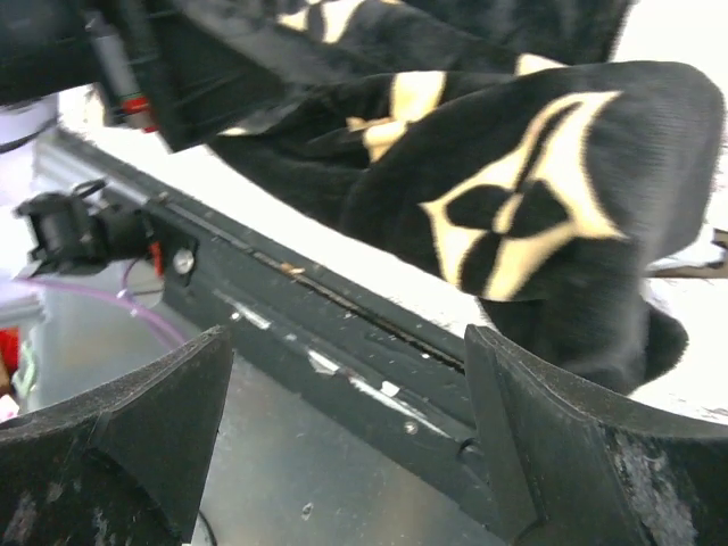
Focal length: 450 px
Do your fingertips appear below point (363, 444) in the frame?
no
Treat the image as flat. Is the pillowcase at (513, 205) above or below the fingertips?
above
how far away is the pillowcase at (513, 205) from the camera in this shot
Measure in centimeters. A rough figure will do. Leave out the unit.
23
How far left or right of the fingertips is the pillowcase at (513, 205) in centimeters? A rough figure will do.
8 right
